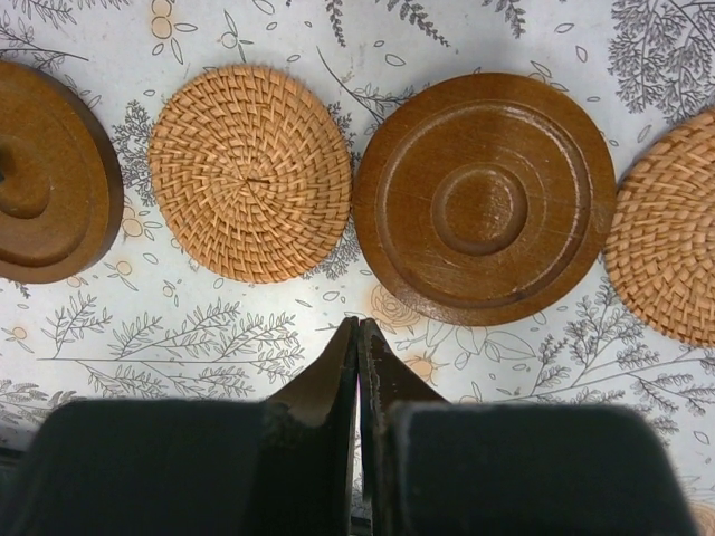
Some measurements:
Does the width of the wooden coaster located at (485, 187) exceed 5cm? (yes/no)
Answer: Yes
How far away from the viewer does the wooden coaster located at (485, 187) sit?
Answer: 18.6cm
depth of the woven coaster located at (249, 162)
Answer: 19.8cm
